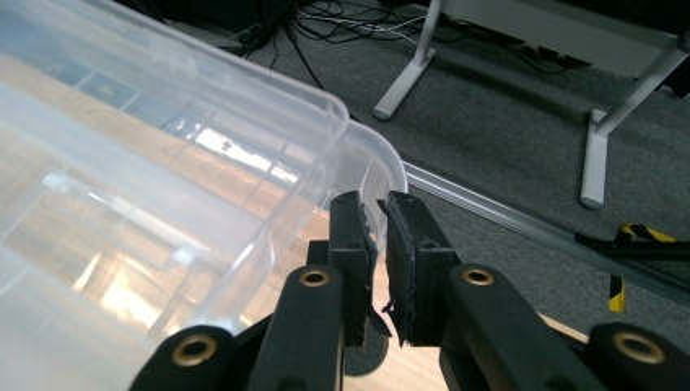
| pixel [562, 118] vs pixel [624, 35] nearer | Pixel [624, 35] |
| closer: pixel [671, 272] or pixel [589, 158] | Pixel [671, 272] |
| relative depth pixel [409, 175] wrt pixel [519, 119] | -201 mm |
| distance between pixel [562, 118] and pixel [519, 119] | 189 mm |
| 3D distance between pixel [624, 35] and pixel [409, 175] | 814 mm |
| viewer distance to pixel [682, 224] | 1193 mm |
